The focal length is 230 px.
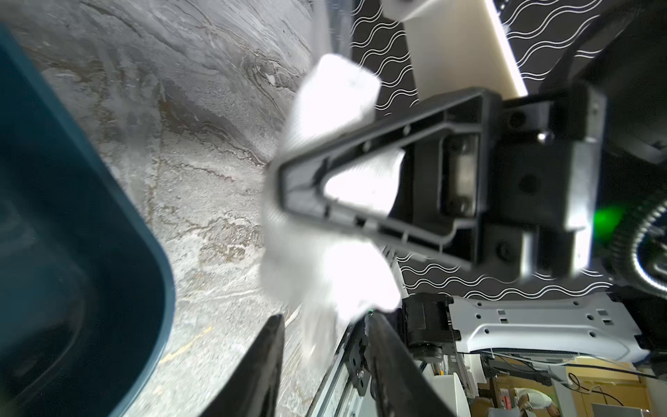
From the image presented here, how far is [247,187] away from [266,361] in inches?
8.77

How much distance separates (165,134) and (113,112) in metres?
0.036

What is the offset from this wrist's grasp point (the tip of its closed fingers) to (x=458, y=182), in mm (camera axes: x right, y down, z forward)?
(57, -57, 8)

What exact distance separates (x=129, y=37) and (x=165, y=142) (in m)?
0.088

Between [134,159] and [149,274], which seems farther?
[134,159]

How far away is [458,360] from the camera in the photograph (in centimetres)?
34.9

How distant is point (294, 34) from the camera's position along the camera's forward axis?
1.574ft

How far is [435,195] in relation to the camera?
0.104 m

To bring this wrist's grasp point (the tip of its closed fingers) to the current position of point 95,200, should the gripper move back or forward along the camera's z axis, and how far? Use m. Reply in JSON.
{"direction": "forward", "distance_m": 0.021}

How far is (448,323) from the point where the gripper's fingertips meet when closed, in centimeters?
34.8

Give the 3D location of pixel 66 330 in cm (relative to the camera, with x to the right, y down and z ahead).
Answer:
(-14.8, 7.0, 13.1)

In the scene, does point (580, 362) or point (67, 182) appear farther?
point (580, 362)

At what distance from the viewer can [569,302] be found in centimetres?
30.4

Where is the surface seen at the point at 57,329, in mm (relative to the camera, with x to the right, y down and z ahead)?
(-150, 69, 129)

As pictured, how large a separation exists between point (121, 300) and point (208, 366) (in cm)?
9.6

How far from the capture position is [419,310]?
386 millimetres

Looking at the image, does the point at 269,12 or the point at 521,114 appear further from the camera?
the point at 269,12

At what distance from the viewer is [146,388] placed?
0.515ft

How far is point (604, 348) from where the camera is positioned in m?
0.279

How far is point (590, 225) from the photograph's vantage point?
0.094m

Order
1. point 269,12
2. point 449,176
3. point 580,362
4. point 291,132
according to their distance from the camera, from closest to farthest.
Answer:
point 291,132
point 449,176
point 580,362
point 269,12

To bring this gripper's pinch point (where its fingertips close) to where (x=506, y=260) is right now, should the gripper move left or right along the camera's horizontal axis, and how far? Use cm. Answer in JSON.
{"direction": "right", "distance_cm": 7.8}

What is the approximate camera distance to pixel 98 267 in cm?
13.8

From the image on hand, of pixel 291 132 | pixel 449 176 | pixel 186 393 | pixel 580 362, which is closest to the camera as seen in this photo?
pixel 291 132

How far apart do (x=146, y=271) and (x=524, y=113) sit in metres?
0.193

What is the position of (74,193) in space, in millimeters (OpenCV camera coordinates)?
(-130, -2, 119)

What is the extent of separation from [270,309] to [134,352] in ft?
0.502
